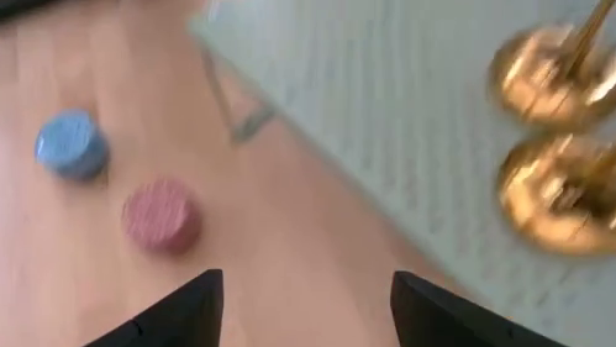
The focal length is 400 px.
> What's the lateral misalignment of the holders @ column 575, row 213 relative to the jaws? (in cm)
Right 12.9 cm.
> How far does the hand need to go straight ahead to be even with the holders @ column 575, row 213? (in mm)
Around 80 mm.
